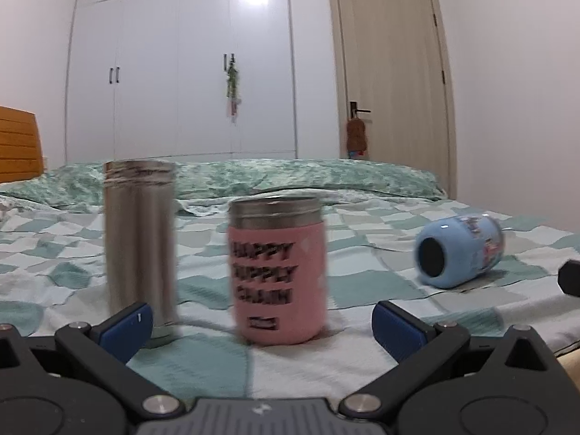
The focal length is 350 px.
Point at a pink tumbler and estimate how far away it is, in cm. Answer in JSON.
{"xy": [276, 236], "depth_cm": 24.4}
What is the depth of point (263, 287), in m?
0.248
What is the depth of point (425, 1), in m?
2.147
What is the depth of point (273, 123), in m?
2.273
